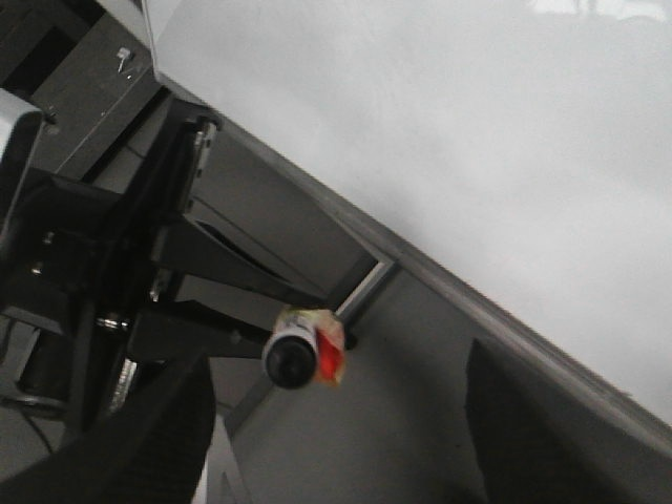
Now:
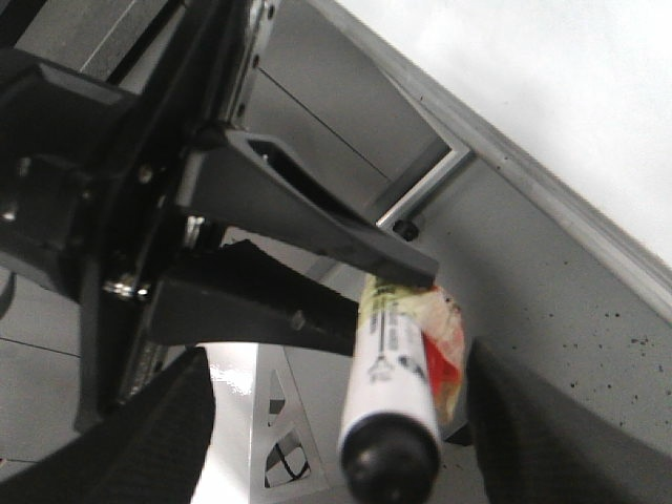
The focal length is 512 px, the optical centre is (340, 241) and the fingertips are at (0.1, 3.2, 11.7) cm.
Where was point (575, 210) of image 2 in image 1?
[451, 284]
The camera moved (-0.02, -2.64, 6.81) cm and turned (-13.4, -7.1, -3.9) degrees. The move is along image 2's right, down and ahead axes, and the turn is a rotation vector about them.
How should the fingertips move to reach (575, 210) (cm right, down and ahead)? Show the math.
Same point in image 1: (451, 284)
Lens distortion: small
With the camera's turn undone = (451, 284) rotated by (13.4, 7.1, 3.9) degrees = (522, 173)
Parallax in x = 522 - 575 = -53 px
Pixels from centre = 522 - 340 = 182 px
Depth = (focal length · move right - pixels from centre · move ahead) / parallax = (512 · (-0.02) - 182 · 6.81) / (-53) = (-10.24 - 1239.42) / (-53) = -1249.66 / (-53) = 23.6 cm
Right of the camera = (x - centre x) · depth / focal length = (575 - 340) · 23.6 / 512 = 10.8 cm
Down from the camera = (y - centre y) · depth / focal length = (210 - 241) · 23.6 / 512 = -1.4 cm
Offset = (right, down, depth) - fingertips = (10.8, -1.4, 23.6) - (0.1, 3.2, 11.7) = (10.7, -4.6, 11.9) cm
Between the fingers? no
